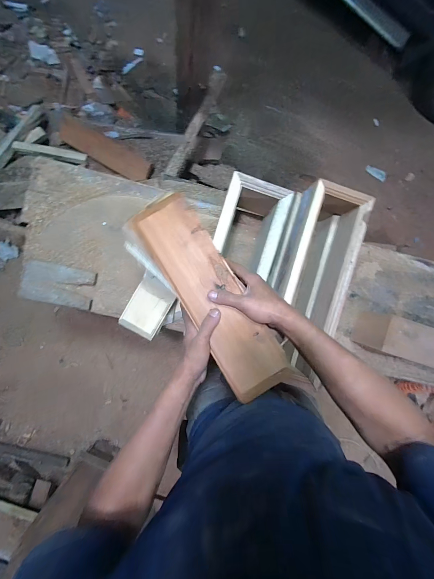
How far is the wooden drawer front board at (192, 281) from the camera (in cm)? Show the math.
Opposite edges: (153, 202), (269, 388)
Physical size: about 39.1 cm
Size in the image = sqrt((269 - 153)^2 + (388 - 202)^2) = 219 px
Focal length: about 260 px
Distance from the camera = focal length * physical size / size in the image = 260 * 39.1 / 219 = 46.4 cm
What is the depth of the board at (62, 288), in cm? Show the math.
Opposite edges: (21, 272), (93, 287)
Physical size: about 21.6 cm
Size in the image = sqrt((93 - 21)^2 + (287 - 272)^2) = 74 px
Distance from the camera = focal length * physical size / size in the image = 260 * 21.6 / 74 = 75.9 cm
